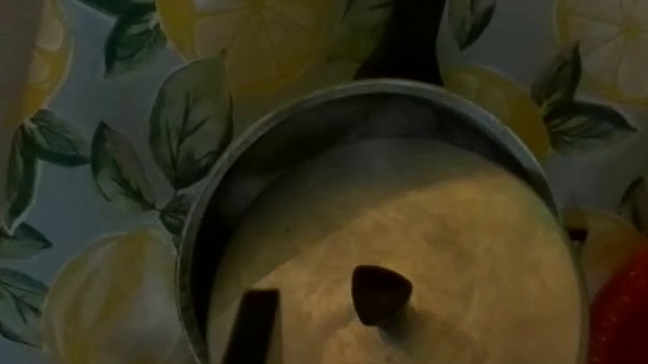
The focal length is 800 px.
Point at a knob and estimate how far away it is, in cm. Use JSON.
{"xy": [381, 295], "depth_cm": 28.1}
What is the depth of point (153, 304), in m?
0.383
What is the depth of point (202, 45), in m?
0.347
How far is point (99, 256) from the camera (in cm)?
37.3
